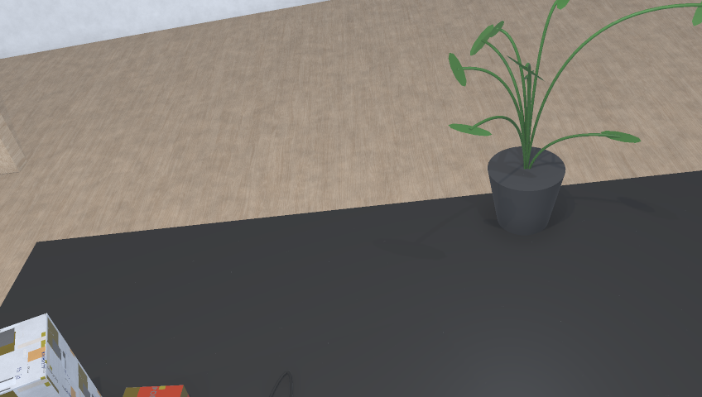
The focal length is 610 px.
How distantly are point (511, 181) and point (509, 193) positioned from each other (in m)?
0.018

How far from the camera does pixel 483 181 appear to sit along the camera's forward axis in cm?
205.7

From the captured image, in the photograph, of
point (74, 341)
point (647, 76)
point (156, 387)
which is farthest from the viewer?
point (647, 76)

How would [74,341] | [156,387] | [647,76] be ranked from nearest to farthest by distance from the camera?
[156,387], [74,341], [647,76]

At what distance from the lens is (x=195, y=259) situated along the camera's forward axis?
0.995 metres

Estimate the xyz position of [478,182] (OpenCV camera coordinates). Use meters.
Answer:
(0.429, -0.054, 2.057)

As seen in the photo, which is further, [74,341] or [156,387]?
[74,341]

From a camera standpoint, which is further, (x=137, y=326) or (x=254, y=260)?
(x=254, y=260)

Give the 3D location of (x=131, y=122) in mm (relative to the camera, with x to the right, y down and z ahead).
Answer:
(-960, -331, 2678)

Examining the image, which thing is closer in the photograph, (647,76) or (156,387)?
(156,387)

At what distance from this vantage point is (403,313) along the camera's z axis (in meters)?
0.853

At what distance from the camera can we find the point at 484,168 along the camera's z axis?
2113 mm

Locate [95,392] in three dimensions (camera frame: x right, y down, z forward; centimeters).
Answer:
(-32.7, 24.8, 78.4)

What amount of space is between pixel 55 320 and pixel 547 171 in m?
0.768

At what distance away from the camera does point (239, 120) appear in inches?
101.48

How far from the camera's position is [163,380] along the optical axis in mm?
816

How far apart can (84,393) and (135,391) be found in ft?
0.201

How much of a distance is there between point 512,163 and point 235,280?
1.504 feet

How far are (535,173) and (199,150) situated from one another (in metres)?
1.769

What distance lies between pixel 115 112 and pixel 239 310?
2.157m

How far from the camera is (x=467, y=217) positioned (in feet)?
3.258

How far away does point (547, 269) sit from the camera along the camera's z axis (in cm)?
88.4

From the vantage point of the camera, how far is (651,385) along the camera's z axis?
28.48 inches
